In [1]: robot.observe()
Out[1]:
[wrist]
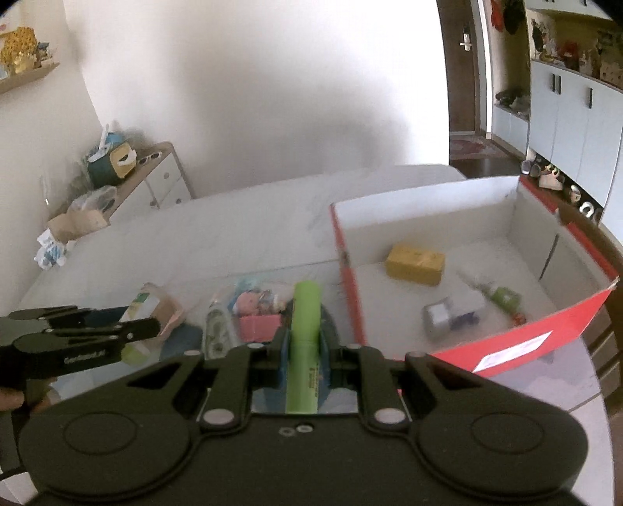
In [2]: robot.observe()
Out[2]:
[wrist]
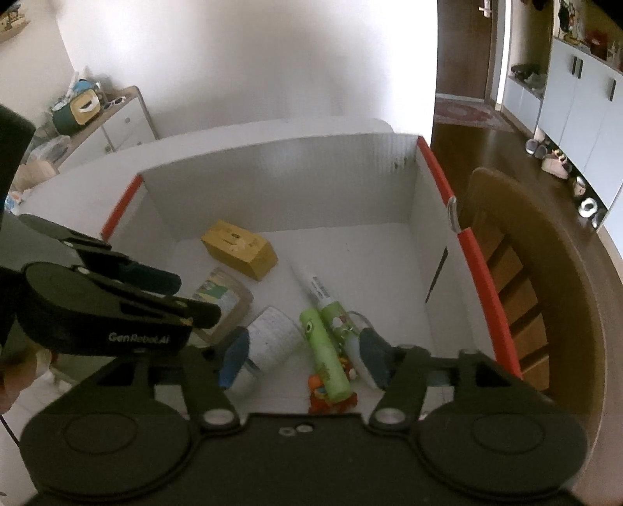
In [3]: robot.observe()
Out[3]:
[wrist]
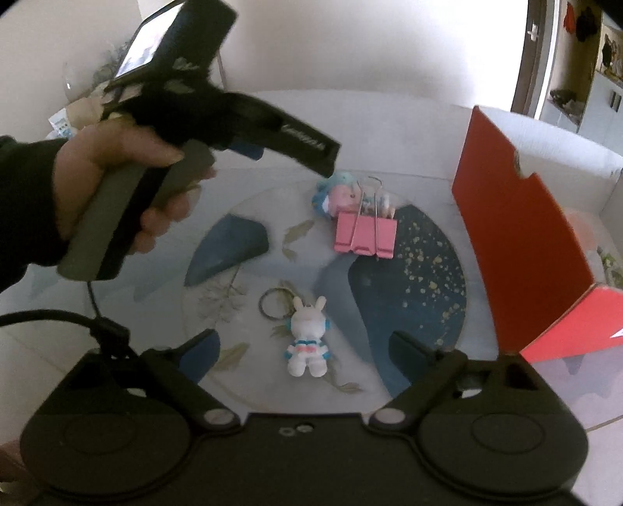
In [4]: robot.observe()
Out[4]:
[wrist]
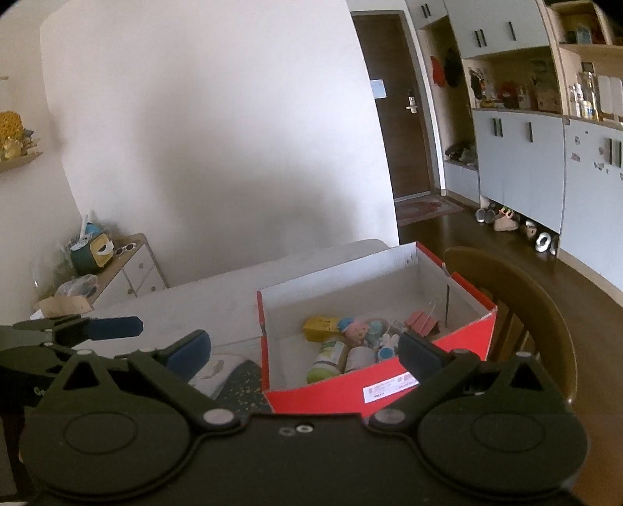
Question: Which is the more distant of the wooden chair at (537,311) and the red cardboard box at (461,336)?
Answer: The wooden chair

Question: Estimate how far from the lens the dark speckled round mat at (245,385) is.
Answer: Roughly 41.7cm

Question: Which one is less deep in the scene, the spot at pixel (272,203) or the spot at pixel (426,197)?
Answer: The spot at pixel (272,203)

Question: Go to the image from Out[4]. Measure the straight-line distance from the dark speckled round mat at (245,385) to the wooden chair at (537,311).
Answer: Roughly 48.2cm

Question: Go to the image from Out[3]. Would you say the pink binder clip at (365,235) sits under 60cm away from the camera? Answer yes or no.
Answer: Yes

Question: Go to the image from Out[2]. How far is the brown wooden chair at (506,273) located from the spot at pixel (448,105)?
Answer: Roughly 247.2cm

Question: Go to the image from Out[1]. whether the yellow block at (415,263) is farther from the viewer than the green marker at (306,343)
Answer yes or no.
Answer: Yes

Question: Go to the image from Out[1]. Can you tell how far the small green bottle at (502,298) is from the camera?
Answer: Roughly 28.1cm

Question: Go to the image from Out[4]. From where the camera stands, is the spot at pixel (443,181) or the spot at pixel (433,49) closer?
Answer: The spot at pixel (433,49)

